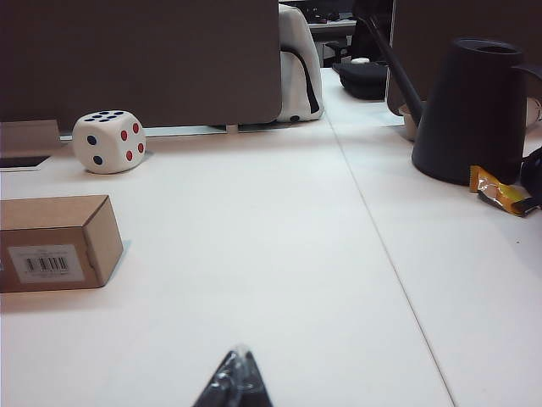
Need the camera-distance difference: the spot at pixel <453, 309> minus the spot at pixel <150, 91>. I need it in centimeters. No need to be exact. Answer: -38 cm.
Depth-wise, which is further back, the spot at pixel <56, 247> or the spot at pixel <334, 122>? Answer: The spot at pixel <334, 122>.
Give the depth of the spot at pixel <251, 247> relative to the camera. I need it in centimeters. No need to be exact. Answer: 41 cm.
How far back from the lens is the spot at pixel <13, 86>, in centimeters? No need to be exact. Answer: 69 cm.
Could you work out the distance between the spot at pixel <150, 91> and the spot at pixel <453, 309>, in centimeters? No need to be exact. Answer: 61 cm.
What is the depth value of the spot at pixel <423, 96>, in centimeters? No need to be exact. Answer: 68 cm.
